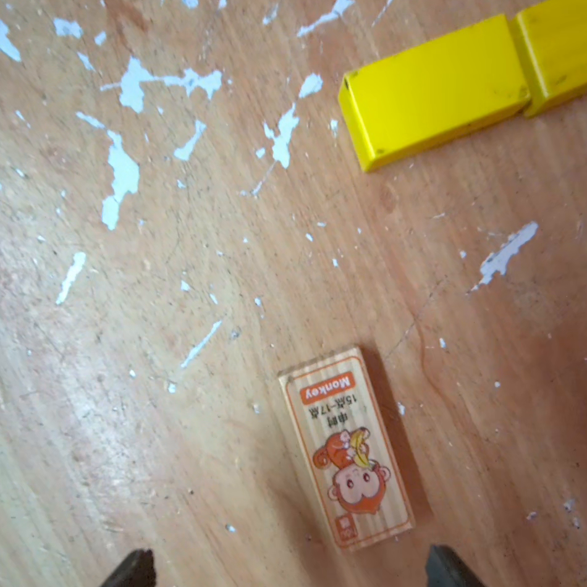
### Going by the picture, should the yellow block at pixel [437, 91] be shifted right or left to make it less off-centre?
left

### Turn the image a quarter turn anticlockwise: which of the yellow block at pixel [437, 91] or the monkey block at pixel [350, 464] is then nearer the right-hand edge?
the monkey block

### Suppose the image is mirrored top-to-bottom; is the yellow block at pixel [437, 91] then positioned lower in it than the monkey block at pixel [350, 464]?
yes

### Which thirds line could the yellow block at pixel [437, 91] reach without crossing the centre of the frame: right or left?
right

